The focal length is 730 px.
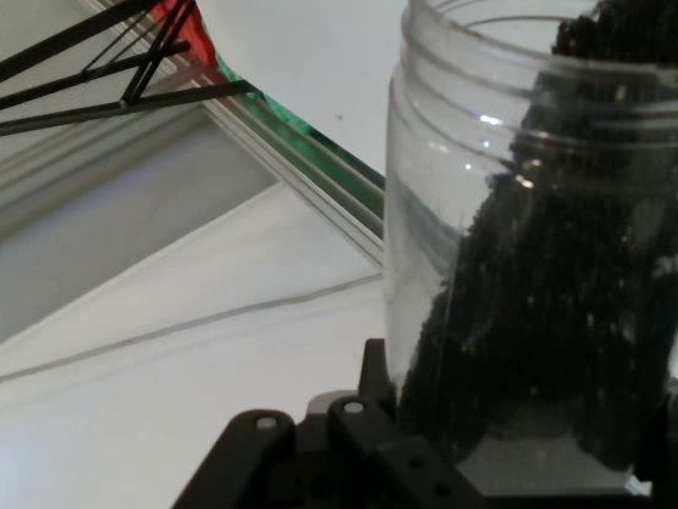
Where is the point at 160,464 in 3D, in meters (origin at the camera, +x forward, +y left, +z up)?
(0.711, 0.169, -0.201)

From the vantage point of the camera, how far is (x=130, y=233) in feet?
3.280

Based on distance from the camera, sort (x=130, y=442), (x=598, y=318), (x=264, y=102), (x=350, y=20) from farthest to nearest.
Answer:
(x=264, y=102) → (x=130, y=442) → (x=350, y=20) → (x=598, y=318)

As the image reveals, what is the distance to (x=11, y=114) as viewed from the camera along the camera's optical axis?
1068 millimetres

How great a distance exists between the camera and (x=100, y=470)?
2.373 feet

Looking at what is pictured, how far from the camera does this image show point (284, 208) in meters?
0.950

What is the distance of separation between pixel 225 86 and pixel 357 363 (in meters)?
0.357

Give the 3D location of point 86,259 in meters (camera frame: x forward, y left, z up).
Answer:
(0.983, 0.333, -0.006)

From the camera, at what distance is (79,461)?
2.423ft

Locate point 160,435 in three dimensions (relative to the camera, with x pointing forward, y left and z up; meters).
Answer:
(0.735, 0.175, -0.179)

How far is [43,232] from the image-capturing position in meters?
1.054

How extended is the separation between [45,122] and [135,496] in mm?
434

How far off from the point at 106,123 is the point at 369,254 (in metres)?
0.551

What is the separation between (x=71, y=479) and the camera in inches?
28.54

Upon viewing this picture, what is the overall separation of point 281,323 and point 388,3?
0.432 meters

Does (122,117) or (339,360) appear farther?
(122,117)

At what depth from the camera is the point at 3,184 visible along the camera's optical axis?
1.104 meters

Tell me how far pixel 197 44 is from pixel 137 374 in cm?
53.4

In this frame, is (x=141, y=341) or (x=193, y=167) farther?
(x=193, y=167)

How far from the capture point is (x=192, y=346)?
0.813 meters

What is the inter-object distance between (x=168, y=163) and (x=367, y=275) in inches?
17.36

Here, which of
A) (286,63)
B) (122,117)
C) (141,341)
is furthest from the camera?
(122,117)

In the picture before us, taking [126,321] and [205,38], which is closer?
[126,321]
